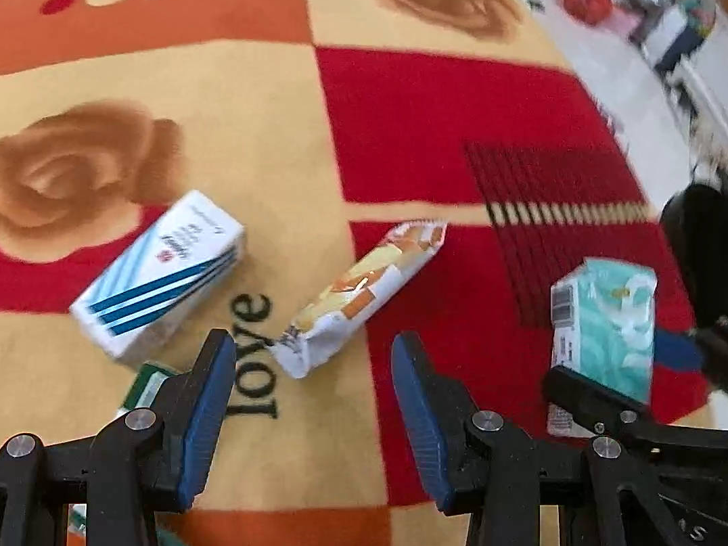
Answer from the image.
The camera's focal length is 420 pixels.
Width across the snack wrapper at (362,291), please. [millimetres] It's about 19 millimetres across.
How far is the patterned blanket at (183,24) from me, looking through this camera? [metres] About 0.257 metres from the camera.
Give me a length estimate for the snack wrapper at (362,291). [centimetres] around 8.6 centimetres
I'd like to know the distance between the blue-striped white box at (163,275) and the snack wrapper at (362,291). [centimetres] Straight line: 7.5 centimetres.
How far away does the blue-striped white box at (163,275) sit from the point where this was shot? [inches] Around 5.8 inches.
